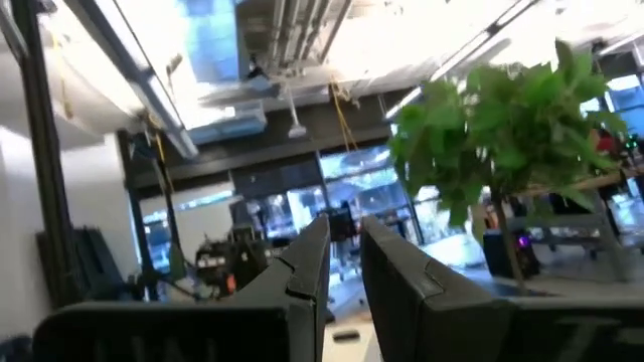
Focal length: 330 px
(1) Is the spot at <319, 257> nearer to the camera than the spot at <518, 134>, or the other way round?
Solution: the spot at <319, 257>
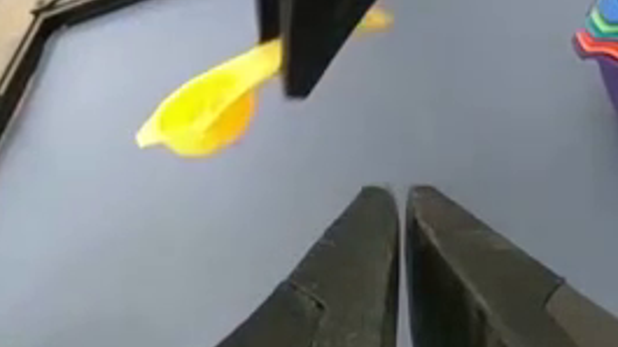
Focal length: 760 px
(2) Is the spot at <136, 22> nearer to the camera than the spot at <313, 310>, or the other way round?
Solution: the spot at <313, 310>
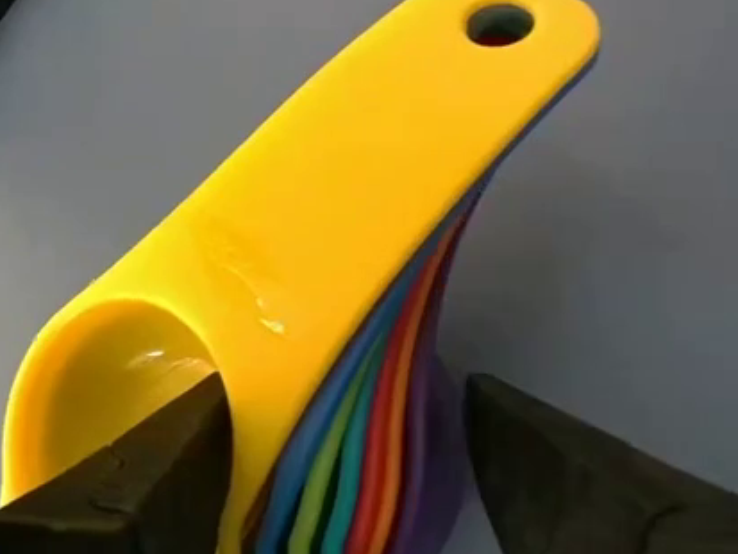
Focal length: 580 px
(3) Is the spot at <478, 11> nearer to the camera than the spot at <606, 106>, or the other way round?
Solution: the spot at <478, 11>
